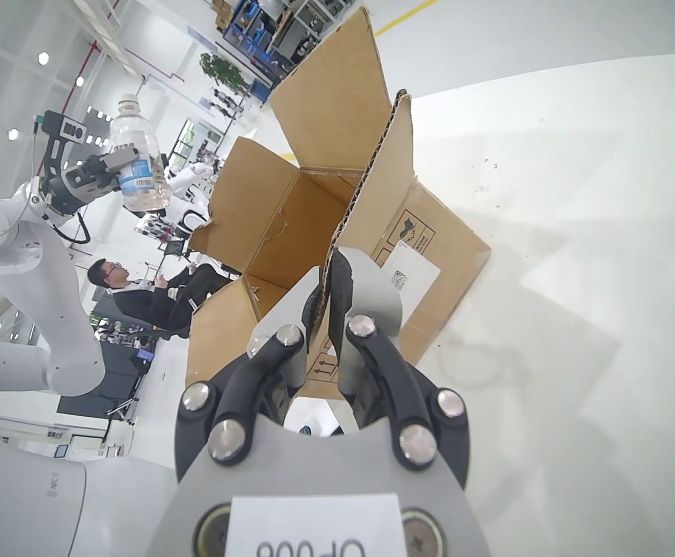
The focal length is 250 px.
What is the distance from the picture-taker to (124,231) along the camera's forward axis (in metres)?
5.628

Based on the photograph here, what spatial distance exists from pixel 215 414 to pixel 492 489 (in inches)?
10.92

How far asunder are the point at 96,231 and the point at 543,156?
7.615m

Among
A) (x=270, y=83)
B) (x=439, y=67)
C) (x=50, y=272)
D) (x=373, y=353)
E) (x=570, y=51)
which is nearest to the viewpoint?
(x=373, y=353)

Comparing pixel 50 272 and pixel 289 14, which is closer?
pixel 50 272

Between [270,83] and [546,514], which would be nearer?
[546,514]

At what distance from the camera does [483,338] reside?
264 millimetres

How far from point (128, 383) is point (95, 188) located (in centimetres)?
631.0

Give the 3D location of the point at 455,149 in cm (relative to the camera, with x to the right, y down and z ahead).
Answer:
(20.0, -19.2, 39.4)

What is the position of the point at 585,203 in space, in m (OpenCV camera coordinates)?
(0.261, -0.067, 0.238)

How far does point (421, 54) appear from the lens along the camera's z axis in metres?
1.892

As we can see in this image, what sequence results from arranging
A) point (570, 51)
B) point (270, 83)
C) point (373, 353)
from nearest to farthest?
point (373, 353)
point (570, 51)
point (270, 83)

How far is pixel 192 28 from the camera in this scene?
14.772 feet

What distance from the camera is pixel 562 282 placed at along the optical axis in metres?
0.230

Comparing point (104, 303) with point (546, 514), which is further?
point (104, 303)

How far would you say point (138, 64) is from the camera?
511.6 cm

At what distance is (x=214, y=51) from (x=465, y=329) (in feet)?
22.819

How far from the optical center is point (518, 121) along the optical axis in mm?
326

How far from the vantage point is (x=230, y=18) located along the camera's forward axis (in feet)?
14.577

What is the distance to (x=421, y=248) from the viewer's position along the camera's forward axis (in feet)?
0.709

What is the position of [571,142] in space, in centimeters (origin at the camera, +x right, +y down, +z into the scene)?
(27.8, -14.6, 26.6)

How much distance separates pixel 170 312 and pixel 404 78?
2.608 meters

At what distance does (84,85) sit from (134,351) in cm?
579.7
